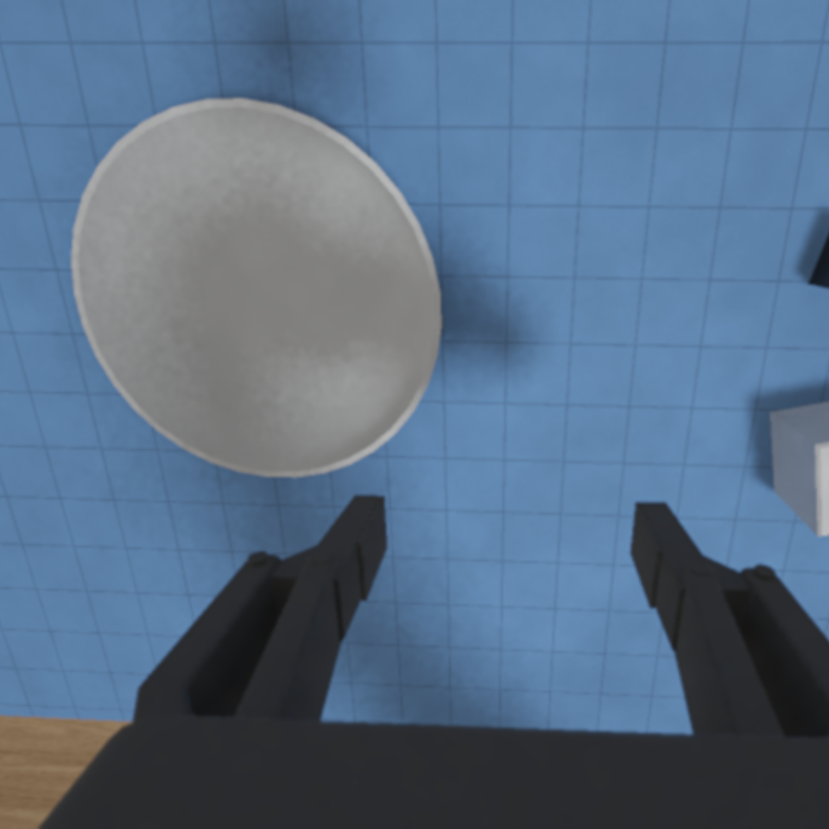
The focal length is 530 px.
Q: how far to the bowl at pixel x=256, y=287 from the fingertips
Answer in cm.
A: 19.1
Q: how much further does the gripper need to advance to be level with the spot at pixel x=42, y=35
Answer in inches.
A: 5.2
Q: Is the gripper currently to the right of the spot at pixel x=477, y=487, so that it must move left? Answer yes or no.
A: Yes.
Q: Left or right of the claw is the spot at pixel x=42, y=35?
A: left
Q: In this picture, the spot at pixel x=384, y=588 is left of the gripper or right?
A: left
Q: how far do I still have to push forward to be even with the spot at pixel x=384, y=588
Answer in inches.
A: 5.1
